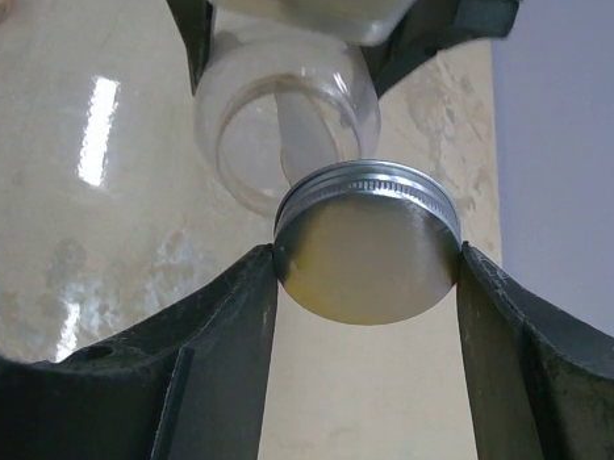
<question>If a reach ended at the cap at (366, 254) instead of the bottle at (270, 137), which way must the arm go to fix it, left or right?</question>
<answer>left</answer>
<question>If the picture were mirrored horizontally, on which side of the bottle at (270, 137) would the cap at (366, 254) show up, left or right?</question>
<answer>left</answer>
